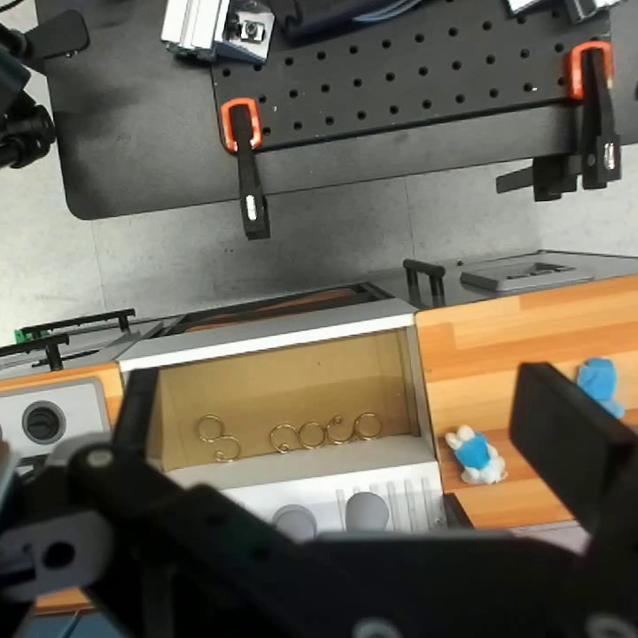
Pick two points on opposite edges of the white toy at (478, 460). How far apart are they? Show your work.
Real span: about 6.5 cm
Edge pixels: (463, 425), (489, 483)
Apparent span = sqrt((489 - 463)^2 + (483 - 425)^2) = 64 px
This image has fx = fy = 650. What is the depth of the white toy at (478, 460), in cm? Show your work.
Distance = focal length * real span / apparent span = 650 * 6.5 / 64 = 66.0 cm
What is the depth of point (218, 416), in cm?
83.1
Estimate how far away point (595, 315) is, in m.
0.67
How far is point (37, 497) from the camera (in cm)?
11.0
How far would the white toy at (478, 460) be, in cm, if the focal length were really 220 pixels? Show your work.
Distance = focal length * real span / apparent span = 220 * 6.5 / 64 = 22.3 cm
